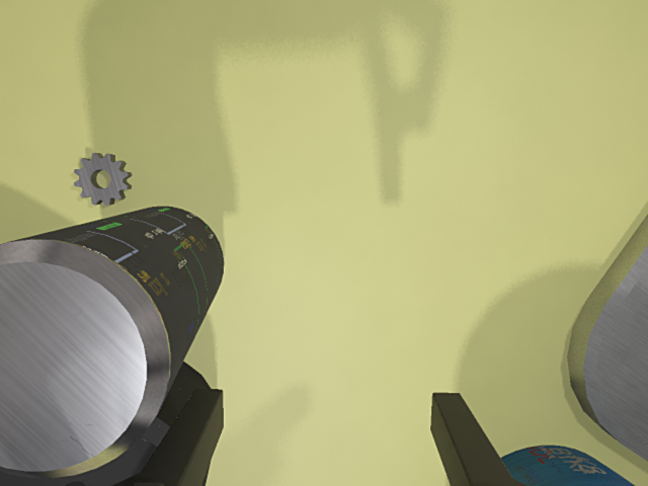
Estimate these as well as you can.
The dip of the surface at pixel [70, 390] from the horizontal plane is 0 degrees.
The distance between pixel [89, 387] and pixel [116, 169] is 13.8 centimetres.
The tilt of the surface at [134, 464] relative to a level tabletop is 0 degrees.
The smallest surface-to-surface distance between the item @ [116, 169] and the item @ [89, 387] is 0.8 centimetres.
